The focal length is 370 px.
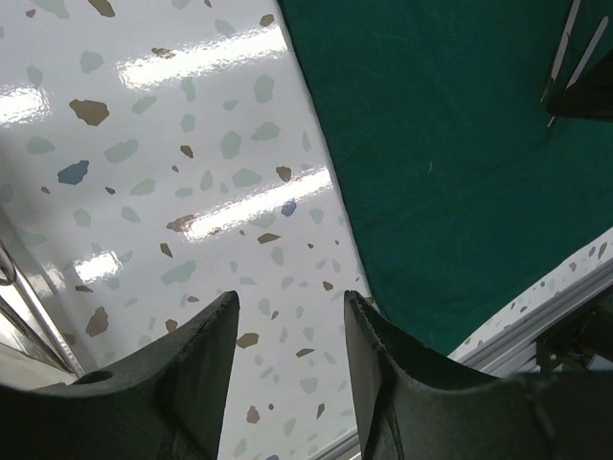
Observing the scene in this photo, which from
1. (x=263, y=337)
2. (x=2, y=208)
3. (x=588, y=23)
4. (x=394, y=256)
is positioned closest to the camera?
(x=2, y=208)

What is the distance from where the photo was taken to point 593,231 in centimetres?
49.5

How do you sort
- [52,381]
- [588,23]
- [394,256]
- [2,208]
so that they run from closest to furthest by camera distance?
[2,208] → [52,381] → [394,256] → [588,23]

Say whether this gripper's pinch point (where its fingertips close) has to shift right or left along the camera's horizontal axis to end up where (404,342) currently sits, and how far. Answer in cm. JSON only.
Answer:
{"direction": "right", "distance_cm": 3.1}

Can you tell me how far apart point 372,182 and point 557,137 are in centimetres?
24.6

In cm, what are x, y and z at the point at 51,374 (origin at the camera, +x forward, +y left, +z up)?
(24.7, 17.5, -9.4)

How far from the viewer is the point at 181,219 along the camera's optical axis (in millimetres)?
260

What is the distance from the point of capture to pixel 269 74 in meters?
0.26

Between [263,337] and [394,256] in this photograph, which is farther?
[394,256]

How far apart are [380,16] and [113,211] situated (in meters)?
0.24

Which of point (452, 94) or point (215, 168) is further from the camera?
point (452, 94)

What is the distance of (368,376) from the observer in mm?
94

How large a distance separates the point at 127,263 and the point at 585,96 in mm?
427

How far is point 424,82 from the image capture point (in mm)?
312

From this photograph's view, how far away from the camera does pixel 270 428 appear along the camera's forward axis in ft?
1.15

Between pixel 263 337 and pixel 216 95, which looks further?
pixel 263 337

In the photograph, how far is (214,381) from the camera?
105 mm

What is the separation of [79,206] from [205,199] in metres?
0.08

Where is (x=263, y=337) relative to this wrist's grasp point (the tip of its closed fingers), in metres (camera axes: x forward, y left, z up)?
(0.170, 0.033, -0.065)

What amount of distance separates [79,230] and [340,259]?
199 millimetres

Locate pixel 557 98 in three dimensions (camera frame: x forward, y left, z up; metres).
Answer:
(0.375, -0.249, 0.137)

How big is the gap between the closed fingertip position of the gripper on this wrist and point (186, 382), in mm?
70

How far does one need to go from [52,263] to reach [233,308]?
16.8 centimetres

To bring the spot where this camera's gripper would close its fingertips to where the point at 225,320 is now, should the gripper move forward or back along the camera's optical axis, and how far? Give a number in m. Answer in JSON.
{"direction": "back", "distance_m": 0.028}

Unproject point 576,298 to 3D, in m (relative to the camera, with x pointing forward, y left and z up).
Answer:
(0.533, -0.380, -0.094)

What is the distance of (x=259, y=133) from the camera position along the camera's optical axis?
0.27 metres

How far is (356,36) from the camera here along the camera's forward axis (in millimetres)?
274
